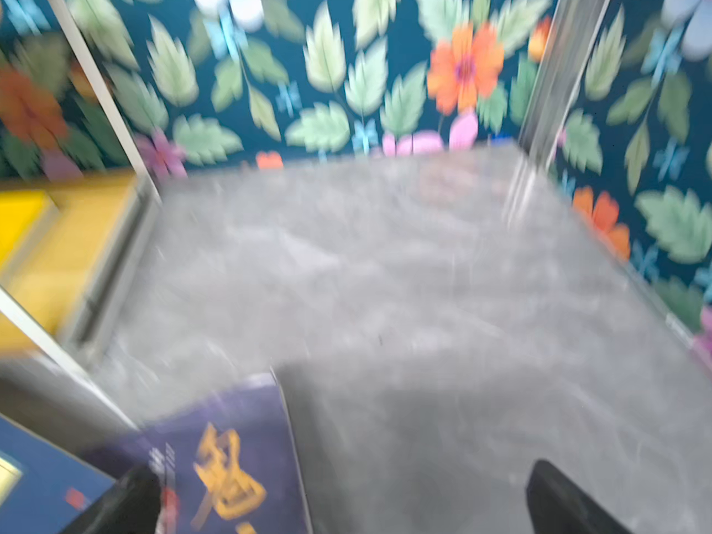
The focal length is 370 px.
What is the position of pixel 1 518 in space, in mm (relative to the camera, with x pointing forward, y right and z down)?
(176, -177, 117)

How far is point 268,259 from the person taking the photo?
0.33 metres

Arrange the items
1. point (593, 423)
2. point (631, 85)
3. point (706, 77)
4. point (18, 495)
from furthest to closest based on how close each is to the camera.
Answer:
point (631, 85), point (706, 77), point (593, 423), point (18, 495)

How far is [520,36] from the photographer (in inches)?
16.63

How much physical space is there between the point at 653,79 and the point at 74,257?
51.0cm

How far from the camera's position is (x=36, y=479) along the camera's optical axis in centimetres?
18.5

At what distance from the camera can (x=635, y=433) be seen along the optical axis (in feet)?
0.74

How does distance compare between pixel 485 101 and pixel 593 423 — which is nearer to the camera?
pixel 593 423

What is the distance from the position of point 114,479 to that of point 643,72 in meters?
0.50

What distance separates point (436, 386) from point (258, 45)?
36.2 cm

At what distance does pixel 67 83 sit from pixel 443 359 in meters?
0.46

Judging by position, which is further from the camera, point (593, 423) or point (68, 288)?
point (68, 288)

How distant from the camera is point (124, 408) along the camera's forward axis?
0.24 metres

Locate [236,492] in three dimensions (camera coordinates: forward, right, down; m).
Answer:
(0.184, -0.060, 0.106)

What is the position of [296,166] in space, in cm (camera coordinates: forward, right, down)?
(44.2, -7.1, -11.2)

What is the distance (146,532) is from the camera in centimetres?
8.8

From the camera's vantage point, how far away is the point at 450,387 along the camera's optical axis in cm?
24.6

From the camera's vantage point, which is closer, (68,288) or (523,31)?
(68,288)

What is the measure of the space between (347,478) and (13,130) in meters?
0.51

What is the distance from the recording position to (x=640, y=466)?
0.21 meters

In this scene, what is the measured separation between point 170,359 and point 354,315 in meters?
0.14

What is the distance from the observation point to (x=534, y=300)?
29.4 cm

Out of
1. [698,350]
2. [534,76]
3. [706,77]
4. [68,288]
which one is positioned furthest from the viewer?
[534,76]
